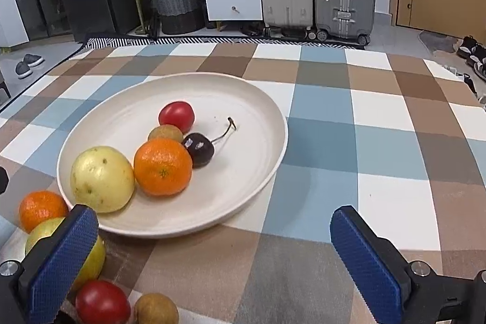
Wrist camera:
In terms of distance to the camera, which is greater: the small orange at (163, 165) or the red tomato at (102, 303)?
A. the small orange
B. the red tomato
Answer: A
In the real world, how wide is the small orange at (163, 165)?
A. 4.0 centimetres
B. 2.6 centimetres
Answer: A
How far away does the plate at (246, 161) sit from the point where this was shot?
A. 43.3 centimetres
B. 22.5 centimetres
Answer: B
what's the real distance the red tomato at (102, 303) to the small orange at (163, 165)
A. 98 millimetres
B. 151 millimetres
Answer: A
